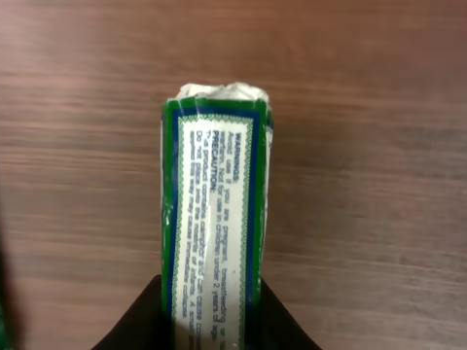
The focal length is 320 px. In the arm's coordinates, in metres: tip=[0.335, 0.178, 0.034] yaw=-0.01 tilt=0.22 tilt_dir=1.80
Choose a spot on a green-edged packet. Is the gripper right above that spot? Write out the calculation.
Green-edged packet: pixel (214, 224)
Going straight down, the gripper lands at: (208, 289)
Offset right in the picture: about 0.003 m
Offset up in the picture: about 0.029 m
Picture right, in the arm's axes = (cos(yaw), sin(yaw)) = (cos(-0.01), sin(-0.01)) = (1.000, -0.010)
Picture up, in the arm's axes = (-sin(yaw), cos(yaw)) = (0.010, 1.000)
Move = offset right * picture right + offset up * picture up = 0.003 * (1.000, -0.010) + 0.029 * (0.010, 1.000) = (0.003, 0.029) m
Target = tip + move = (0.335, 0.178) + (0.003, 0.029) = (0.338, 0.207) m
Length of the move = sqrt(0.003^2 + 0.029^2) = 0.029 m
Lined up (within 0.02 m)? 0.029 >= 0.02, so no
